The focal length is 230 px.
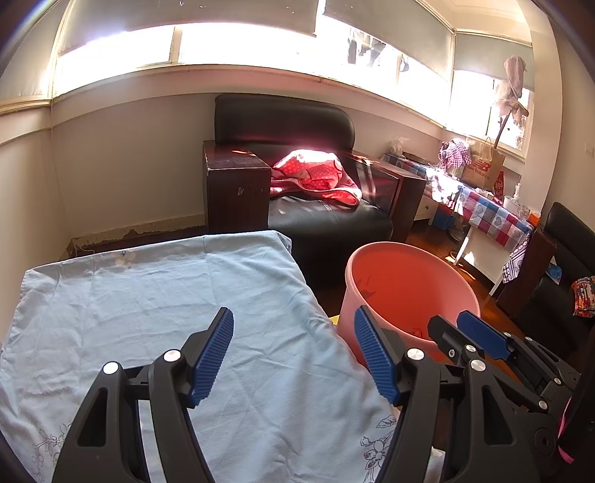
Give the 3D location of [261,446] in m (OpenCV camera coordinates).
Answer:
(-0.028, 0.164, 0.140)

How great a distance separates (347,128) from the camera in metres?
1.166

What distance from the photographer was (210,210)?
0.602 metres

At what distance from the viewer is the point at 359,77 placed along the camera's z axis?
121.7cm

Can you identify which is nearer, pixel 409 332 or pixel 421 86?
pixel 409 332

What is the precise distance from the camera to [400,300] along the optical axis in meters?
0.414

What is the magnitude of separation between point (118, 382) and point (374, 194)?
1070 mm

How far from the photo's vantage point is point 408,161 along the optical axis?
1491 millimetres

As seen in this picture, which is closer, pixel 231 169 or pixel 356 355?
pixel 356 355

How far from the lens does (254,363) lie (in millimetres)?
215

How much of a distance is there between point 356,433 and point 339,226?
0.723m

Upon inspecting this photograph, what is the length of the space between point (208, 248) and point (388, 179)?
2.654 feet

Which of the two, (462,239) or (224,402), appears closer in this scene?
(224,402)

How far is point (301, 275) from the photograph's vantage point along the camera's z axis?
33.9 centimetres

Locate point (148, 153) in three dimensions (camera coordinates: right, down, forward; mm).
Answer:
(-785, -526, 956)

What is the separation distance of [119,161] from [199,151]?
473 millimetres

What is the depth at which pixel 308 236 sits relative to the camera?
76.9cm

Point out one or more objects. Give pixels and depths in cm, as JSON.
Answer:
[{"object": "blue cloth", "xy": [167, 297], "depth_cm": 26.9}]
